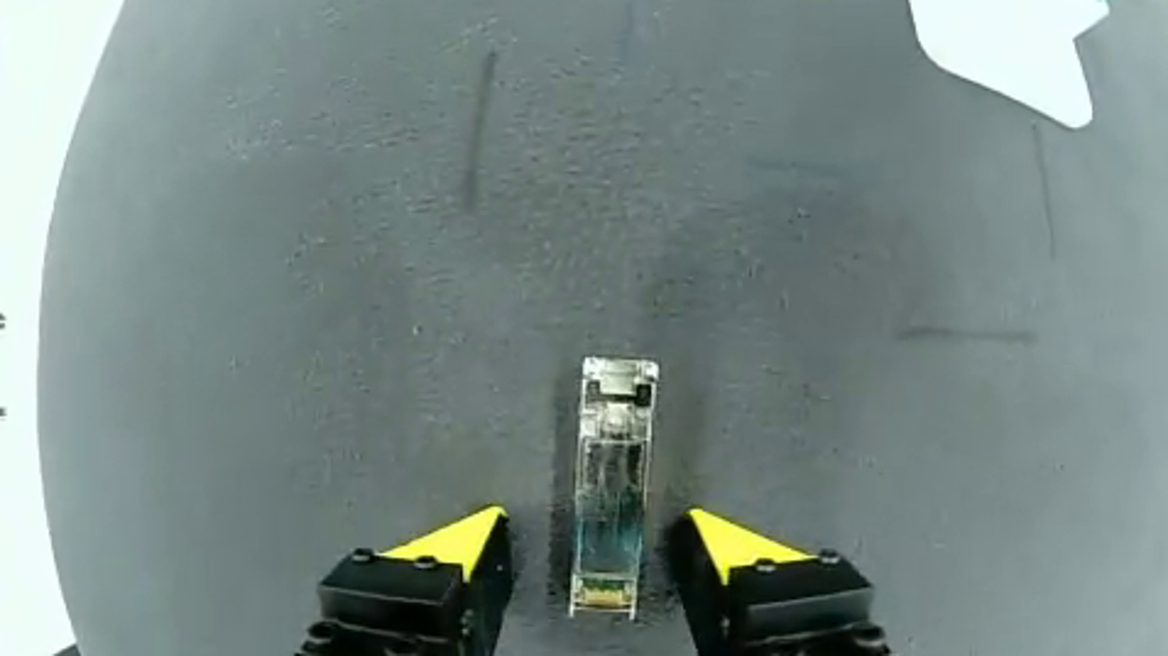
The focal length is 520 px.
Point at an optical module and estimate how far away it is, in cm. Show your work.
Pixel: (613, 483)
Edges: (574, 484), (648, 490)
Span in pixels = √((648 − 574)² + (490 − 484)²) = 74 px
True span ≈ 1.5 cm
Distance = focal length × true span ÷ span in pixels = 520 × 1.5 ÷ 74 = 10.5 cm
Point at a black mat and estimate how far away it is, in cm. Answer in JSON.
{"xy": [312, 216], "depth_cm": 10.9}
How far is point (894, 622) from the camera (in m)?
0.10
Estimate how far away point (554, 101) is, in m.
0.11
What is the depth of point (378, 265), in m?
0.11
